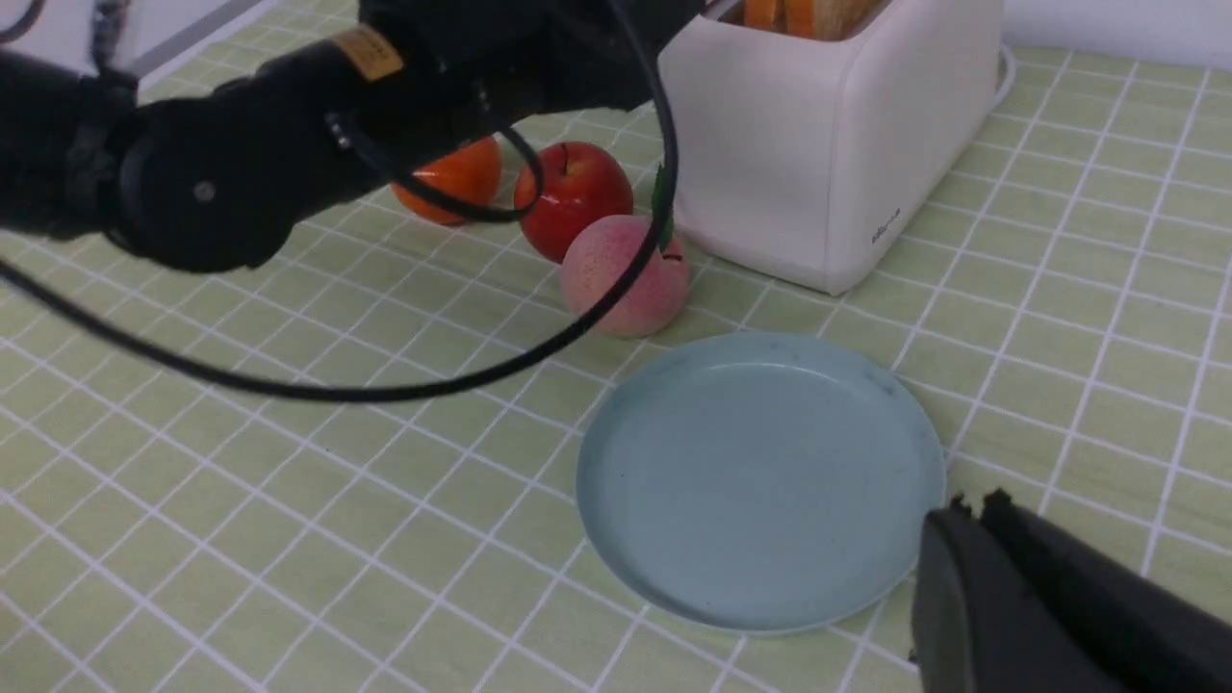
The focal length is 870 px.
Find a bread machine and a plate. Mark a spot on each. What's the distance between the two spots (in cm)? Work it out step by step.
Bread machine: at (828, 126), depth ≈ 44.6 cm
Plate: at (763, 458), depth ≈ 46.8 cm
Offset across the image ≈ 17.5 cm
Depth offset = 46.8 − 44.6 = 2.2 cm
Distance = √(offset across the image² + depth offset²) = √(17.5² + 2.2²) = 17.6 cm
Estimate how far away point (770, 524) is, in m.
0.441
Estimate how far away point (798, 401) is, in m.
0.490
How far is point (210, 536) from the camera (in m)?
0.497
